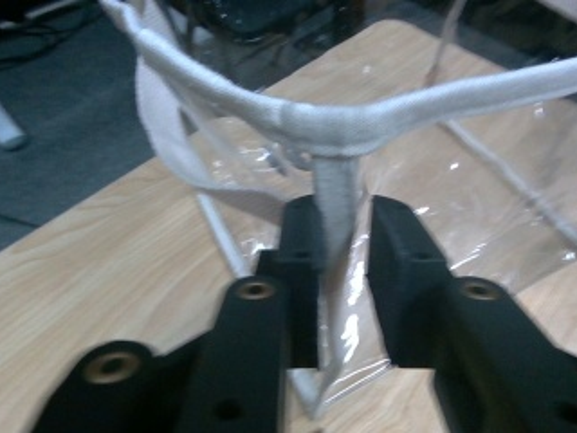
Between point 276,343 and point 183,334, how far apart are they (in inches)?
9.21

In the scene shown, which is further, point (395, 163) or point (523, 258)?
point (395, 163)

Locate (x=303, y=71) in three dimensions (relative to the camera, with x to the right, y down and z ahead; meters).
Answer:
(0.018, -0.163, 0.438)

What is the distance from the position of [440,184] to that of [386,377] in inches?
6.79

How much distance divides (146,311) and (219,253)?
6.6 cm

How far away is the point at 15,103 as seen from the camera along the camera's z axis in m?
1.391

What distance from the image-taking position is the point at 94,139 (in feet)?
4.176

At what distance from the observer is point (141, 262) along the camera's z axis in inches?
12.13

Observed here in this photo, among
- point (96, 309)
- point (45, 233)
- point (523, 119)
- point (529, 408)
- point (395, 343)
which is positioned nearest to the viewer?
point (529, 408)

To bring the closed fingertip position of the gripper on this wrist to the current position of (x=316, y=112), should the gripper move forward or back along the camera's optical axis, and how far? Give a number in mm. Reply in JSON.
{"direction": "back", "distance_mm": 39}

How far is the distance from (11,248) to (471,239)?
36.7 cm

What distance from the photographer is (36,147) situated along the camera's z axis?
126.5 cm

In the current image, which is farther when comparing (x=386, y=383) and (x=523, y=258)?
(x=523, y=258)

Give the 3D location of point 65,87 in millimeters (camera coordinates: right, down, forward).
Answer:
(-794, -461, 1434)

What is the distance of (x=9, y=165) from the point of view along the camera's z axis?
1.226m

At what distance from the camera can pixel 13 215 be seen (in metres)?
1.116

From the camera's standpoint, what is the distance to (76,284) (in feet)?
0.986

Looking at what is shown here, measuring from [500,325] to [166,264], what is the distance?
0.276 metres

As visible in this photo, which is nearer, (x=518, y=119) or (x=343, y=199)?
(x=343, y=199)

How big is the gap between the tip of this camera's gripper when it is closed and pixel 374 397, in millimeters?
172

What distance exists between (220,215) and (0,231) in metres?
1.048

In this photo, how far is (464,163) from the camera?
0.348 meters

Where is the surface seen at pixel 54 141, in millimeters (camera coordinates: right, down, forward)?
(-739, -238, 1276)

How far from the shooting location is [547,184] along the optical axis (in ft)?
1.078

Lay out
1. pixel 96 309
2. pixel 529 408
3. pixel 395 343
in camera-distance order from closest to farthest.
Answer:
1. pixel 529 408
2. pixel 395 343
3. pixel 96 309

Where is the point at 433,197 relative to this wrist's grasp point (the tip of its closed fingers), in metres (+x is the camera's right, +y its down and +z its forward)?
(0.109, -0.024, 0.215)

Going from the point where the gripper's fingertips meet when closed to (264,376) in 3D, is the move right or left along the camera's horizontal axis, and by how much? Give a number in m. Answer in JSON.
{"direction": "left", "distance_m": 0.019}
